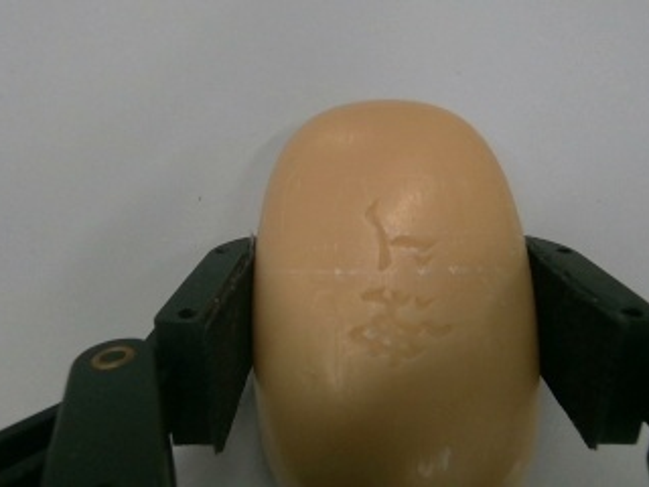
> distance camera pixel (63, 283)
0.111 m
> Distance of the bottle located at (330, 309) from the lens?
I can't spot any bottle.
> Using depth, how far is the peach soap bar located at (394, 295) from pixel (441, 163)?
0.027 m
